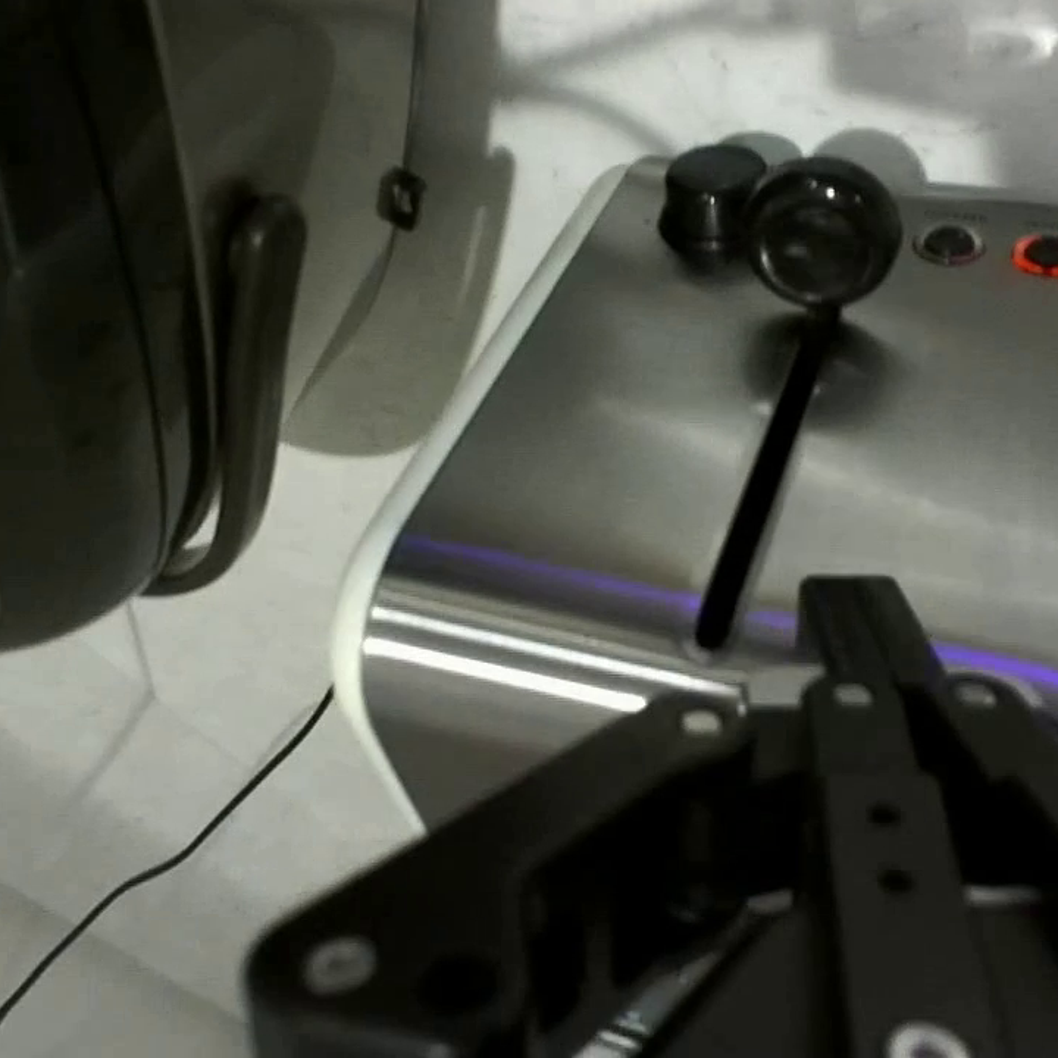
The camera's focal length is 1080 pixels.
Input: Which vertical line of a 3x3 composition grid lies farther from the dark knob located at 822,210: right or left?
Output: left
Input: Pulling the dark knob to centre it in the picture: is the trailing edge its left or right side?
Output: right
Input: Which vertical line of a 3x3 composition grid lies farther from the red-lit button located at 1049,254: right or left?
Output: left
